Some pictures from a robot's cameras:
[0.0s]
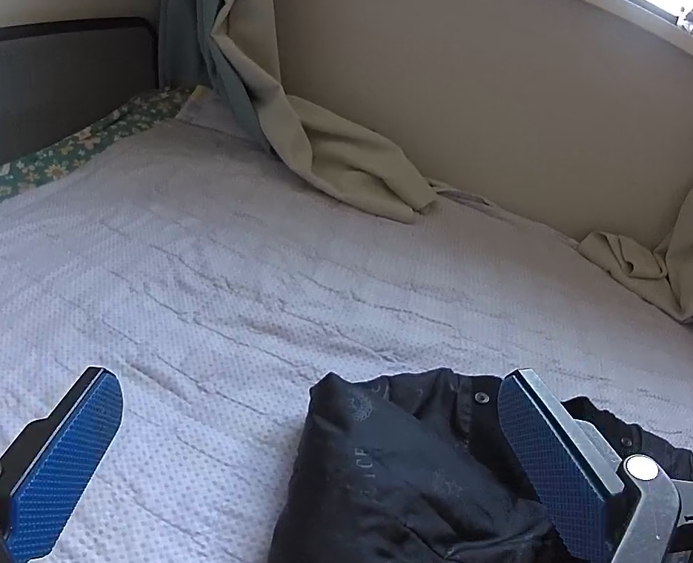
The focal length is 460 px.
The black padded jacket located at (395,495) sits 297 millimeters from the camera.
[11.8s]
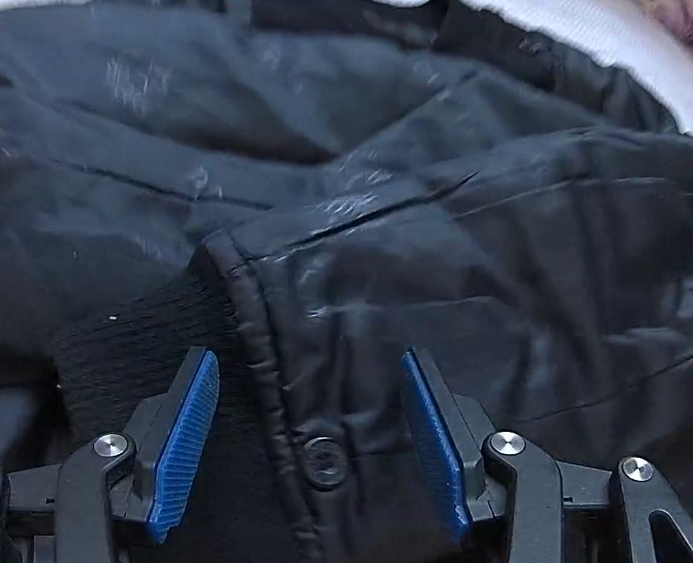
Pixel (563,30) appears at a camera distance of 366 millimeters.
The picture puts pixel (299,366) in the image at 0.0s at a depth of 467 millimeters.
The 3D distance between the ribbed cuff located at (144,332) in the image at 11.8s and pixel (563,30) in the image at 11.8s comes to 453 millimeters.
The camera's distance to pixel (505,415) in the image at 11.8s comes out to 131 millimeters.
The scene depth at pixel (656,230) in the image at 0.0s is 888 millimeters.
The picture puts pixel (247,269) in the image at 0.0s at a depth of 572 millimeters.
